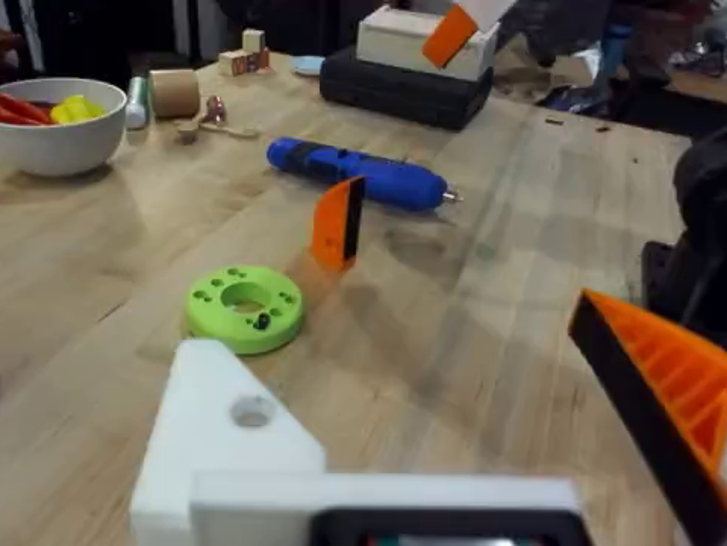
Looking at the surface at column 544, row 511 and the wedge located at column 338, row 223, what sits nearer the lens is the surface at column 544, row 511.
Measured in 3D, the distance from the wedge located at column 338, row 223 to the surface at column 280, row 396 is 17 centimetres.
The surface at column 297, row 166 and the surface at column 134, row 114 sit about 24 centimetres from each other.
